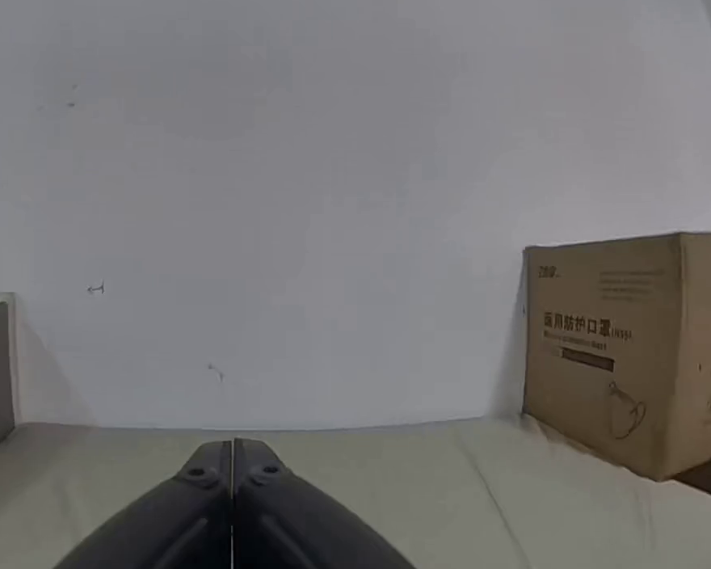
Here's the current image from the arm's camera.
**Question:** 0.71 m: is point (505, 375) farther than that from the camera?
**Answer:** yes

